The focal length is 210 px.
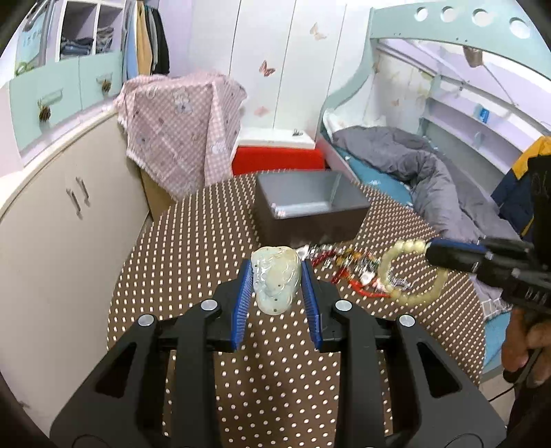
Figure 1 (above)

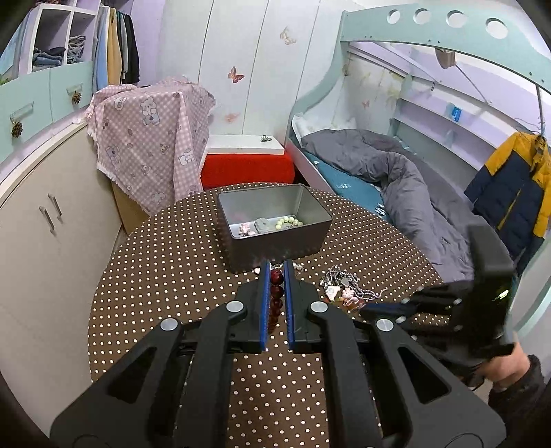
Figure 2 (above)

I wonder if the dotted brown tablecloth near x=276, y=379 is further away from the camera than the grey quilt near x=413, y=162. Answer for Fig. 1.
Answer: No
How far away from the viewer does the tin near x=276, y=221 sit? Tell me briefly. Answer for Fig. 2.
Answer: Around 0.356 m.
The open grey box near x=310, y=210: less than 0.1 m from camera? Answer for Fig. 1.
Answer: No
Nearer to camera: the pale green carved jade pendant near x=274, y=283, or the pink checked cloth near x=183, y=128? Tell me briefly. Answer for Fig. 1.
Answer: The pale green carved jade pendant is closer.
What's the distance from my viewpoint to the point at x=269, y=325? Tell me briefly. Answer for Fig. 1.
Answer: 0.196 m or so.
